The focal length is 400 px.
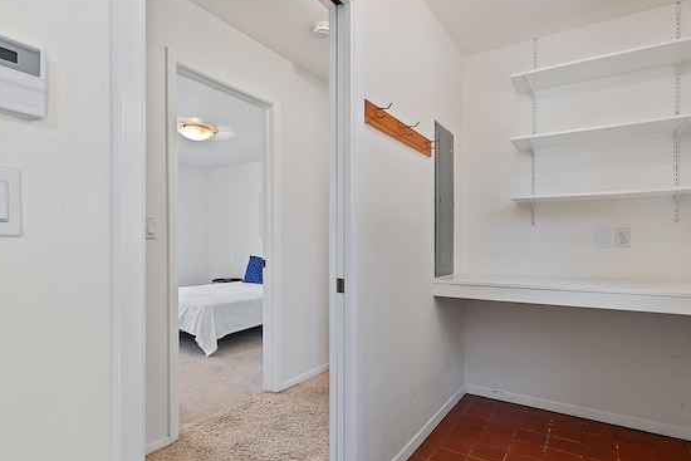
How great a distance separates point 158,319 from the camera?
211 centimetres

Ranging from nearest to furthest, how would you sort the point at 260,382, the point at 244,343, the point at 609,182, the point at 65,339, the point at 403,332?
the point at 65,339 < the point at 403,332 < the point at 609,182 < the point at 260,382 < the point at 244,343

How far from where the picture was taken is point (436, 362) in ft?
8.25

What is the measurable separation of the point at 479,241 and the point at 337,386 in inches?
71.3

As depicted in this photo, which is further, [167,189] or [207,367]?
[207,367]

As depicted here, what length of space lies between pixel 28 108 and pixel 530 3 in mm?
2638

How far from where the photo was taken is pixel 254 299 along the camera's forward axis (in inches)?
170

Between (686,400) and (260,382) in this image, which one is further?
(260,382)

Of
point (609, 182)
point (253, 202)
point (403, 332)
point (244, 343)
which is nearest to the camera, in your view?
point (403, 332)

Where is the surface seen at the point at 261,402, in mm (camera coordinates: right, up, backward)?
(-585, -1201, -2724)

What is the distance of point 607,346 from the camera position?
8.56 feet

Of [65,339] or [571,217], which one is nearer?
[65,339]

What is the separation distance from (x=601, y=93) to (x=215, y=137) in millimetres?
3896

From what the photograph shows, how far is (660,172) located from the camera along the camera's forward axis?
2.48m

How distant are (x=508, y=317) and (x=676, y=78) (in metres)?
1.76

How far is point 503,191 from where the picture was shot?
2.95m

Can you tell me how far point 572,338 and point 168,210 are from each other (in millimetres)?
2686

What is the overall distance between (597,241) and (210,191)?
6088mm

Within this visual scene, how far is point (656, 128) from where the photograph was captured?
2.36m

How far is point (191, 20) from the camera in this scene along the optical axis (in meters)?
2.33

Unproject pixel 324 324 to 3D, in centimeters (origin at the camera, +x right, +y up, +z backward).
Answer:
(-19, -82, -344)

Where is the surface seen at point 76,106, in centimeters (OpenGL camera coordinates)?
(-51, 23, -73)

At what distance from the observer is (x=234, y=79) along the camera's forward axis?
2637 mm
